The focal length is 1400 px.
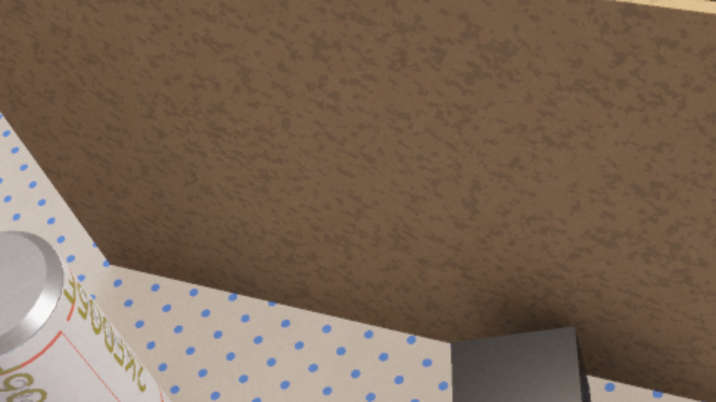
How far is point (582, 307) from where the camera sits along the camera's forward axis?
0.51 meters

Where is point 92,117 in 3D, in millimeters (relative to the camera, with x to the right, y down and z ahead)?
(-100, -31, 543)

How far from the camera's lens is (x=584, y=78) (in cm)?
40.4

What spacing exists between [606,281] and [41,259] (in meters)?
0.19

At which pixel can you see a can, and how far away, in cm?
(55,371), 48.7 cm

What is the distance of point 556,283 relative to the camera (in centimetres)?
50.6

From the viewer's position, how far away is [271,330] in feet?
2.00

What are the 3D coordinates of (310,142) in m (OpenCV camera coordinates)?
(-0.017, -0.020, 0.494)

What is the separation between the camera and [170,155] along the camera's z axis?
1.781 ft

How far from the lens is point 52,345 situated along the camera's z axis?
1.575 feet

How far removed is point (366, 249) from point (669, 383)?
0.422 ft

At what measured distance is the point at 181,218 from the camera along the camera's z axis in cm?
58.4

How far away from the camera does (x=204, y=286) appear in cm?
63.2
